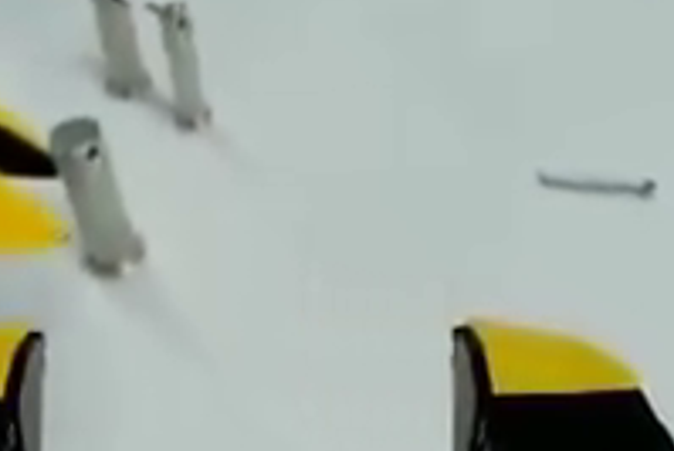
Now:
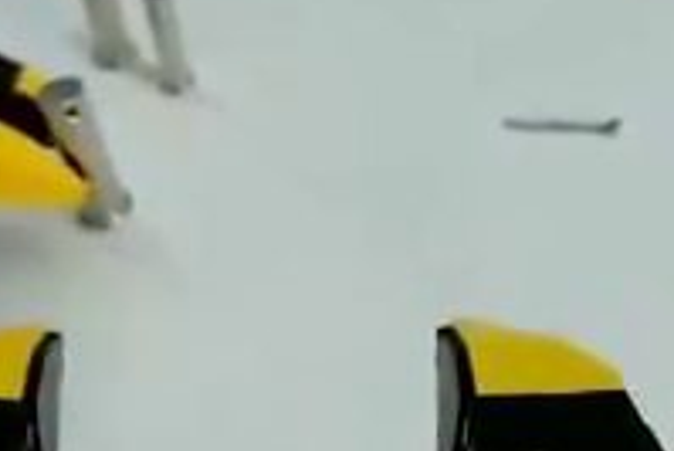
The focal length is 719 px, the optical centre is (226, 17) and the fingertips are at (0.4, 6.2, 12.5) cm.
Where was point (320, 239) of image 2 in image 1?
[339, 292]
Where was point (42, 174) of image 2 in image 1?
[14, 214]
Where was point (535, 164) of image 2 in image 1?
[562, 219]
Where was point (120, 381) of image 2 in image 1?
[125, 433]
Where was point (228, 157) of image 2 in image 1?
[243, 199]
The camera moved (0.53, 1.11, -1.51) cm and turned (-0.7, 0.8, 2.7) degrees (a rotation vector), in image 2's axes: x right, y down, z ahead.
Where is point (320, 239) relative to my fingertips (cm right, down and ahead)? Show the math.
Match in image 1: (339, 292)
Lens distortion: too large to triangulate
Depth ≈ 26.4 cm
Right of the camera ≈ 3.6 cm
Down from the camera ≈ 8.5 cm
Offset = (right, down, depth) - fingertips = (3.6, 8.5, 26.4) - (0.4, 6.2, 12.5) = (3.2, 2.3, 13.9) cm
Between the fingers? no
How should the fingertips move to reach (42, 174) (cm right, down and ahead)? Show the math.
Match in image 1: (14, 214)
Lens distortion: too large to triangulate
Depth ≈ 25.4 cm
Right of the camera ≈ -6.8 cm
Down from the camera ≈ 5.8 cm
Offset = (right, down, depth) - fingertips = (-6.8, 5.8, 25.4) - (0.4, 6.2, 12.5) = (-7.2, -0.4, 12.9) cm
Between the fingers? no
